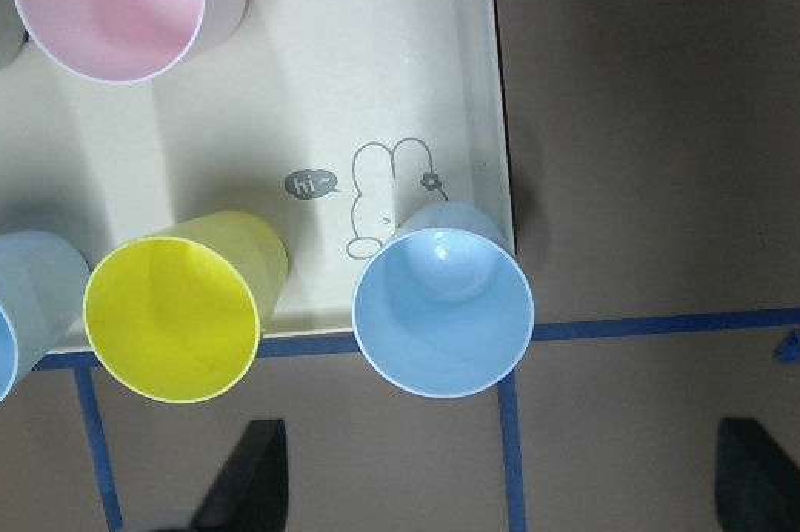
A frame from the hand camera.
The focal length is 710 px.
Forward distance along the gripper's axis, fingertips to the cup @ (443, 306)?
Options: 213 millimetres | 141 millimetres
213 millimetres

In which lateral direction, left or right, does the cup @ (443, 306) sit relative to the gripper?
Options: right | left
left

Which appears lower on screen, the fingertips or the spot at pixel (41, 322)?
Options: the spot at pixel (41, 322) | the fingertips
the fingertips

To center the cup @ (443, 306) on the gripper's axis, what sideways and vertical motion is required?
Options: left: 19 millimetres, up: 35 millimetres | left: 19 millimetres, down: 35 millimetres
left: 19 millimetres, down: 35 millimetres

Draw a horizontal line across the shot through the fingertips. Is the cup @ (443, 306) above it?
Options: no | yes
yes

